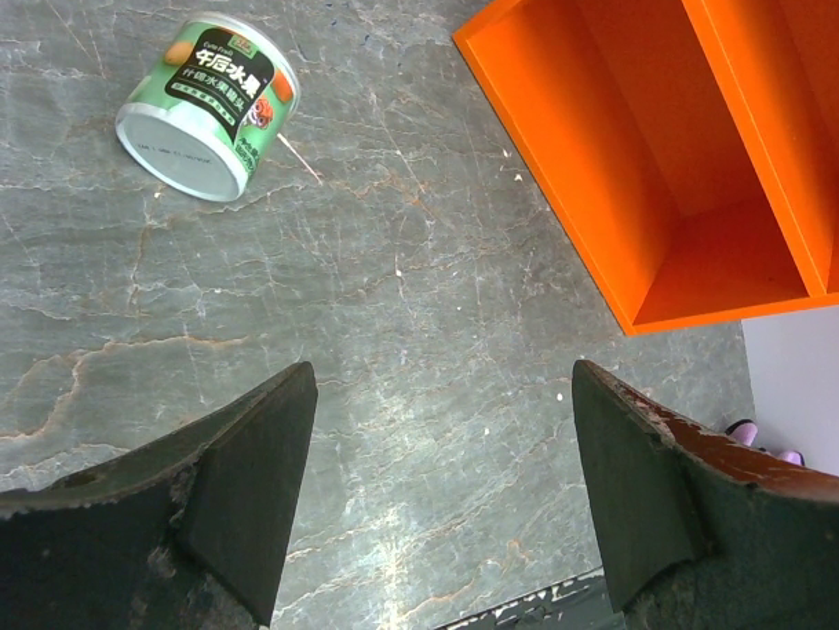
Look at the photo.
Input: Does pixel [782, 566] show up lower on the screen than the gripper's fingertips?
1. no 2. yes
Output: 2
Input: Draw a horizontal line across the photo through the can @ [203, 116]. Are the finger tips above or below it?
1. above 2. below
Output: 2
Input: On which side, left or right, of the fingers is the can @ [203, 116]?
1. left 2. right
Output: 1
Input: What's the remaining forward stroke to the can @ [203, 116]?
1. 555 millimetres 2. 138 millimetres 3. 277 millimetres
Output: 2
